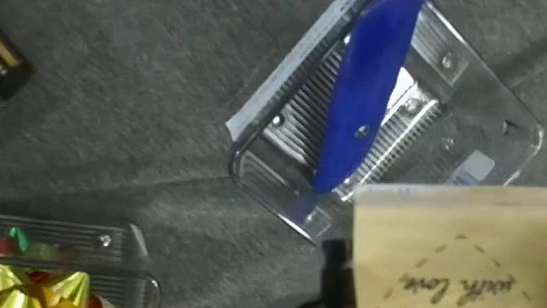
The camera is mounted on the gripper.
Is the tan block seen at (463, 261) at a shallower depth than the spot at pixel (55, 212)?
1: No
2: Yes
2
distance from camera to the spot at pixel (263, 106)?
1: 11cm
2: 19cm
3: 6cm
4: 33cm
4
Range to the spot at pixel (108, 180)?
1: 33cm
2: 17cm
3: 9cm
1
